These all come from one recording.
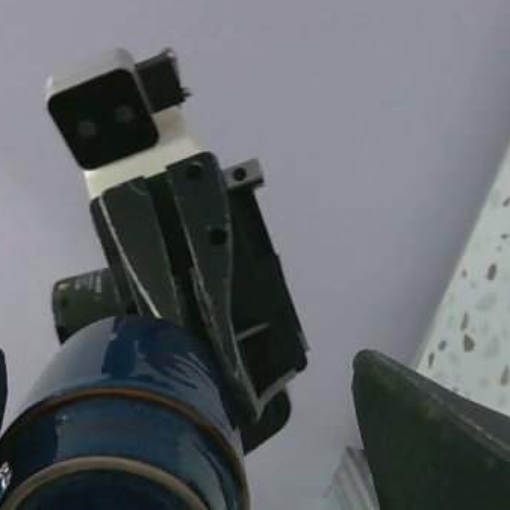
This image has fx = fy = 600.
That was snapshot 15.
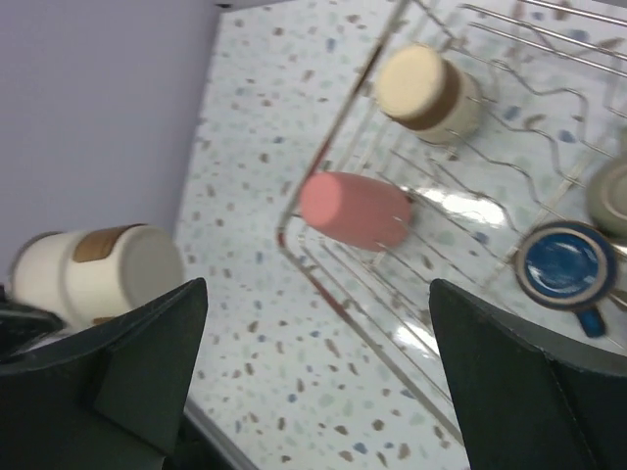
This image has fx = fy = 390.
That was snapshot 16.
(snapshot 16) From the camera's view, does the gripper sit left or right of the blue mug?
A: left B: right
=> A
